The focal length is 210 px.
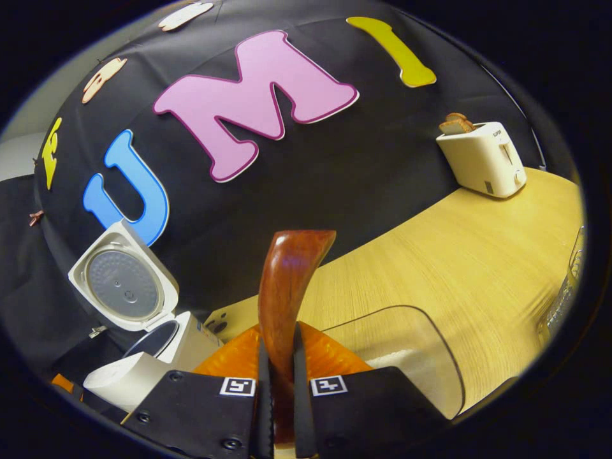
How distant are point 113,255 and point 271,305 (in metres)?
0.402

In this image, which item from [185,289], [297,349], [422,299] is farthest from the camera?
[185,289]

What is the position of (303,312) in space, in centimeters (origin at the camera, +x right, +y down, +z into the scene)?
(-0.2, 21.3, 42.8)

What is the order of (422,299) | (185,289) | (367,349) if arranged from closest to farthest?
(367,349)
(422,299)
(185,289)

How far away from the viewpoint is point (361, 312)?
335 mm

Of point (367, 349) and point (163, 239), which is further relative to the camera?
point (163, 239)

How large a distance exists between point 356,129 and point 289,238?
399 mm

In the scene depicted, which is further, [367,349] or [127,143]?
[127,143]

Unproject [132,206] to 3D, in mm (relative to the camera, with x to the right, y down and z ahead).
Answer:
(-441, -74, 383)

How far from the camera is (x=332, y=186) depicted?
0.446 metres

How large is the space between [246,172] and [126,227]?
282mm

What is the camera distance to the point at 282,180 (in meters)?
0.425

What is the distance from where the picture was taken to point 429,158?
424 millimetres

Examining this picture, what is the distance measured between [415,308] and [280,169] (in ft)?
1.281

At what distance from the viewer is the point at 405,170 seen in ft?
1.442

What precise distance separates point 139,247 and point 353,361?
0.406 meters

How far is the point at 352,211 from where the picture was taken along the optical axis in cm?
48.7

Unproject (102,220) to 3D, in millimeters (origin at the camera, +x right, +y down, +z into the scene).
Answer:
(-591, -37, 378)

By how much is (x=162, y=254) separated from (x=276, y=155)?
43.1cm

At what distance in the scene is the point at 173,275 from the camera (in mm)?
509

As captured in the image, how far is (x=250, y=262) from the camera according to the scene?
1.728ft

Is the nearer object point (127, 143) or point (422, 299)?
point (422, 299)

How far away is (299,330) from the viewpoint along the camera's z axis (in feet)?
0.391
